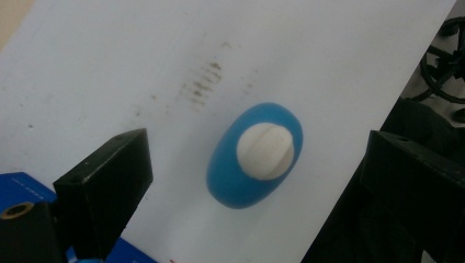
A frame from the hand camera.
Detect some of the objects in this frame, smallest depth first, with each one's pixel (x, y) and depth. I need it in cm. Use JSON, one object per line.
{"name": "blue and white eraser", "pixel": [261, 147], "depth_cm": 13.0}
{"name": "blue box", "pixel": [15, 189], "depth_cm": 28.1}

